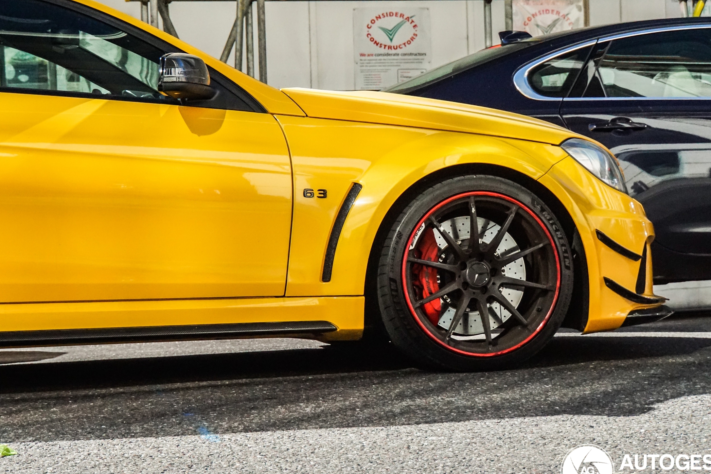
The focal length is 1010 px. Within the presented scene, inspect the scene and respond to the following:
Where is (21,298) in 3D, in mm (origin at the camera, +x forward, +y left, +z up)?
(3395, 1128, -207)

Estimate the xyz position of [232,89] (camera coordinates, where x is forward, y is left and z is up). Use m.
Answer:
(3.69, 0.45, 0.54)

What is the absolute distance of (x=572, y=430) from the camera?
9.71 feet

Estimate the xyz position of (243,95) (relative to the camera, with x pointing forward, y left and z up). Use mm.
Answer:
(3695, 413, 522)

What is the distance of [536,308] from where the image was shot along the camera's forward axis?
3.92 m

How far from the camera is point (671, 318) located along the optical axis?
5.98 meters

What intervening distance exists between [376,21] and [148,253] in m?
6.84

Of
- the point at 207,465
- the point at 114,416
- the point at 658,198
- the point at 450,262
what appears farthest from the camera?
the point at 658,198

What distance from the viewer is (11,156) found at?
3.35 m

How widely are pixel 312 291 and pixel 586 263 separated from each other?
1.09m

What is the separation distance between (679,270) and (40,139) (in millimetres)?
3124

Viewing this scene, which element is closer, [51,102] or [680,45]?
[51,102]

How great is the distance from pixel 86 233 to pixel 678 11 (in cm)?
816

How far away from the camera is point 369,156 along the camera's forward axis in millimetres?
3718

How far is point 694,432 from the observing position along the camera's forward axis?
9.59 ft

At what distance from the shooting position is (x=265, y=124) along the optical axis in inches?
144

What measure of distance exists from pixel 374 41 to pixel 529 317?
643 centimetres

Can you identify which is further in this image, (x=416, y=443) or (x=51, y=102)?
(x=51, y=102)

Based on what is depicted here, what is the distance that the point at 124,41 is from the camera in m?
3.67

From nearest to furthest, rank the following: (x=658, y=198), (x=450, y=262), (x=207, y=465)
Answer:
(x=207, y=465) < (x=450, y=262) < (x=658, y=198)

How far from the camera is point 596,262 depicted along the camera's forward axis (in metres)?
3.92

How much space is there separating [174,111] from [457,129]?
3.55 feet
